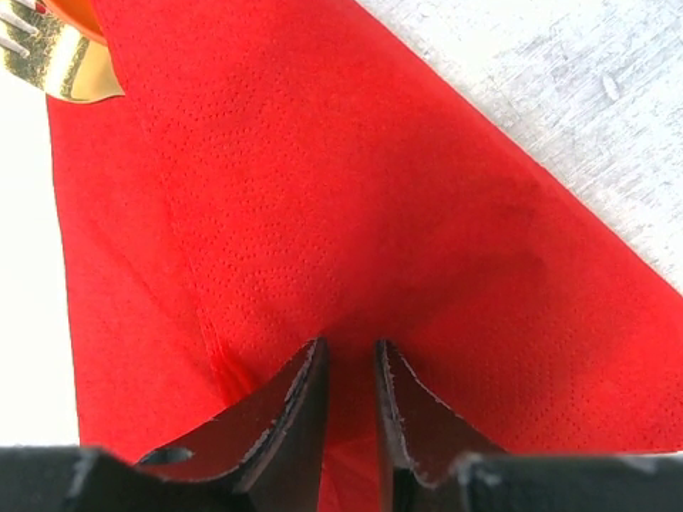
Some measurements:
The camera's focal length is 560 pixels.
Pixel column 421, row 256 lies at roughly 0.14 meters from the camera.
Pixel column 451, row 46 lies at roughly 0.14 meters from the camera.
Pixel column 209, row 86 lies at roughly 0.14 meters from the camera.
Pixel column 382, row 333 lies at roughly 0.15 meters from the camera.
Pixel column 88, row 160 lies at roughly 0.15 meters from the camera.
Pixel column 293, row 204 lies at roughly 0.14 meters from the camera.
